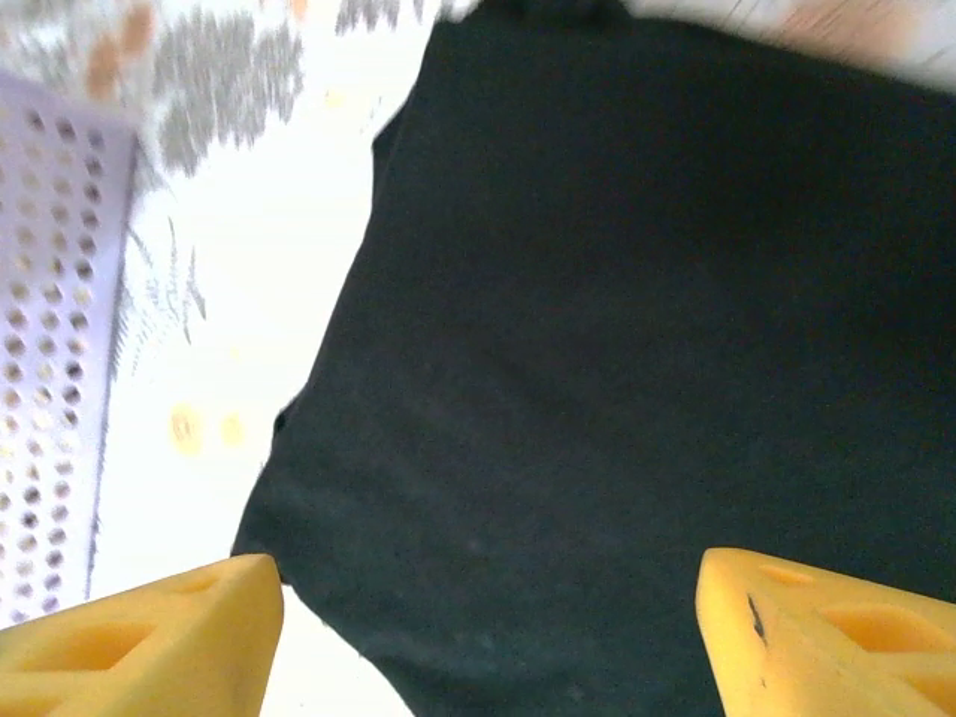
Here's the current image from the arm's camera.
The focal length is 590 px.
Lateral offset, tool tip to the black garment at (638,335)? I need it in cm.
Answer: 4.7 to the right
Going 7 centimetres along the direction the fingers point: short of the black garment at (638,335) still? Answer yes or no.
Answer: yes
